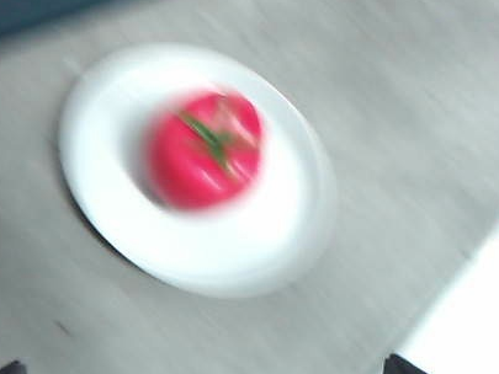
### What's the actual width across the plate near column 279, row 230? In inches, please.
8.3

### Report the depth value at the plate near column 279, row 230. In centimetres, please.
39.4

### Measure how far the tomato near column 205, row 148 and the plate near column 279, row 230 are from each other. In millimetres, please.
84

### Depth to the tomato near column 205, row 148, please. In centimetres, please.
35.3

